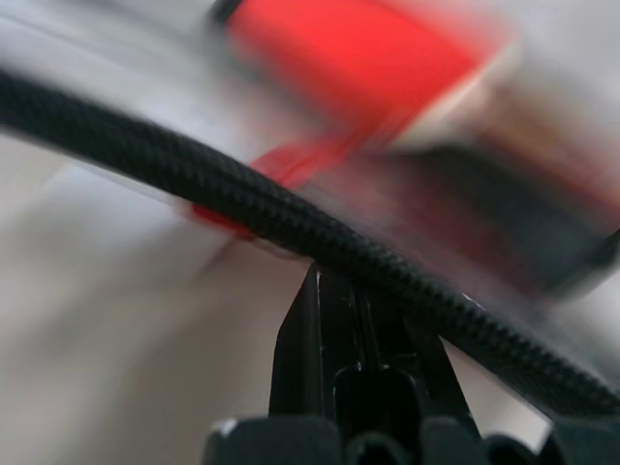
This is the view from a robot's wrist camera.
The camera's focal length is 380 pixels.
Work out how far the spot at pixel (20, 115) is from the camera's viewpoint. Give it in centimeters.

8.7 centimetres

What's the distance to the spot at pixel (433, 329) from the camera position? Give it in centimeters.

6.8 centimetres

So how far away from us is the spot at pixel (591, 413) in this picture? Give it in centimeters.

6.5 centimetres

